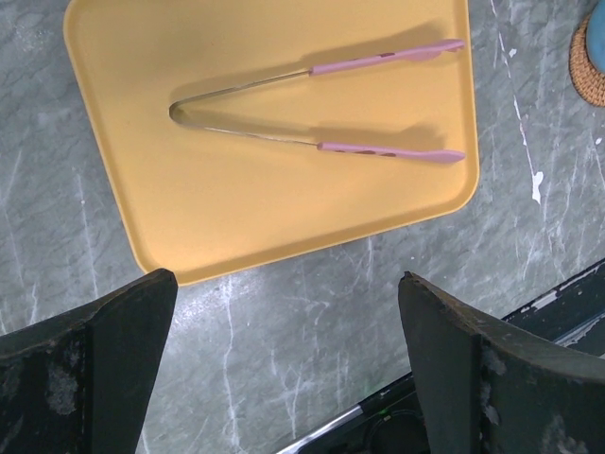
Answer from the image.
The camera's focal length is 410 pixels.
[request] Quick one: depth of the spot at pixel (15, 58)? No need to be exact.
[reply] Estimated at 28 cm.
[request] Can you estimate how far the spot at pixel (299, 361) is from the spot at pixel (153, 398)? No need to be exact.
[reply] Estimated: 13 cm.
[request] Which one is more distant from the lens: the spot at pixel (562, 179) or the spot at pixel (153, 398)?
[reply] The spot at pixel (562, 179), I'd say.
